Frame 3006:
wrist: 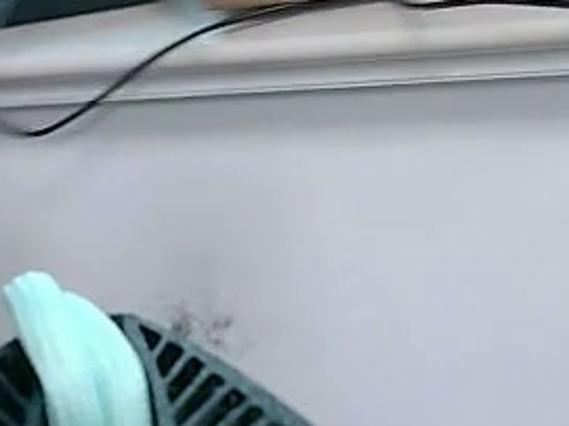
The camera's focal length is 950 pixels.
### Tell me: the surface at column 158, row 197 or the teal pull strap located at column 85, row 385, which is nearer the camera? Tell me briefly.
That would be the teal pull strap located at column 85, row 385.

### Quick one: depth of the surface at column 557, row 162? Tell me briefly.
I'd say 425 mm.

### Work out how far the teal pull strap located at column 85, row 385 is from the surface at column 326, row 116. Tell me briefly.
It's about 327 mm.

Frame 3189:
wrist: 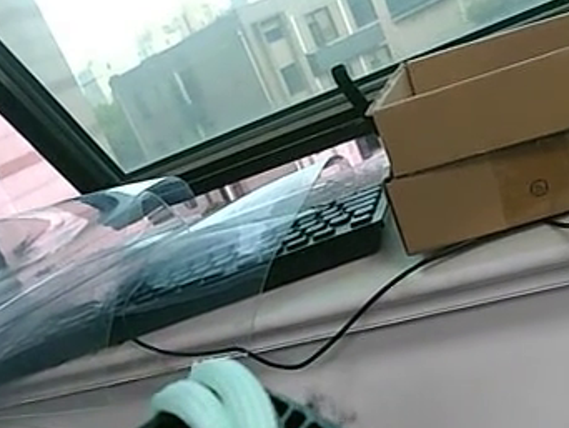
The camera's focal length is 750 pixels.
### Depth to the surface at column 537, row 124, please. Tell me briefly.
Roughly 374 mm.

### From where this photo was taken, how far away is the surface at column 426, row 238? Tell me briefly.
About 417 mm from the camera.

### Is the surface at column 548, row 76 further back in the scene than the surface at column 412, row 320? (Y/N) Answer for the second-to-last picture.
N.

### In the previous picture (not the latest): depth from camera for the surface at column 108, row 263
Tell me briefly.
The surface at column 108, row 263 sits about 499 mm away.

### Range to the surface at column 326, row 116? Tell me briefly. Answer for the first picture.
Roughly 430 mm from the viewpoint.

